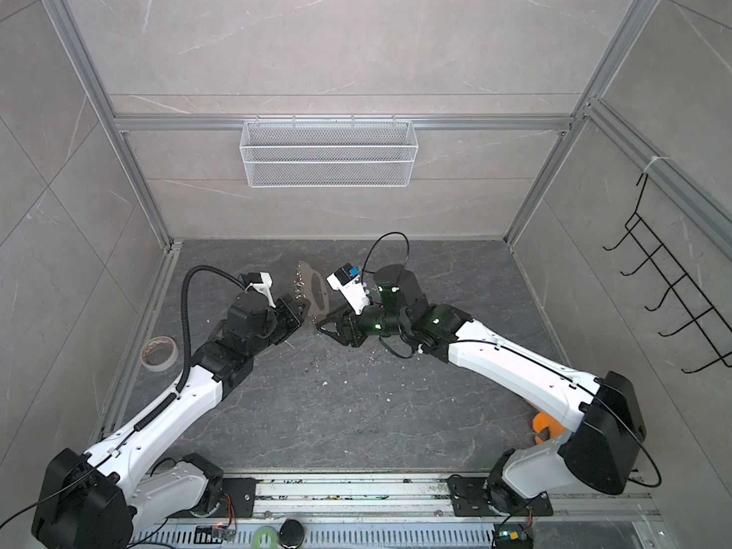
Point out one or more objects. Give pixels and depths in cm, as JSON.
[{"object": "white wire mesh basket", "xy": [365, 157], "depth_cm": 89.7}]
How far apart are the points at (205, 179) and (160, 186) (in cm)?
14.5
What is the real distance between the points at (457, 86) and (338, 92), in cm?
28.9
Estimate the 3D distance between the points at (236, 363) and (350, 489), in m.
0.421
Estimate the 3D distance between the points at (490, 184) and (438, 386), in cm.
62.7
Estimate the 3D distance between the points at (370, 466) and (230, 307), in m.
0.501
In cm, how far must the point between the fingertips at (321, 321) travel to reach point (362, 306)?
10.9
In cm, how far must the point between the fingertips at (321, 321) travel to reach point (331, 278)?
11.5
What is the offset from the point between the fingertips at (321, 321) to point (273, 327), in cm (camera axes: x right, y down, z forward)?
-8.2, -0.8, -12.5
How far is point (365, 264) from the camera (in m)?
0.648
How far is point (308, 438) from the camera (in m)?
0.832
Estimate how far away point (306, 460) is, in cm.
80.3
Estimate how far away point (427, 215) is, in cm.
119.5
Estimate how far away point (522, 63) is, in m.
0.843
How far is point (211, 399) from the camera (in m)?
0.535
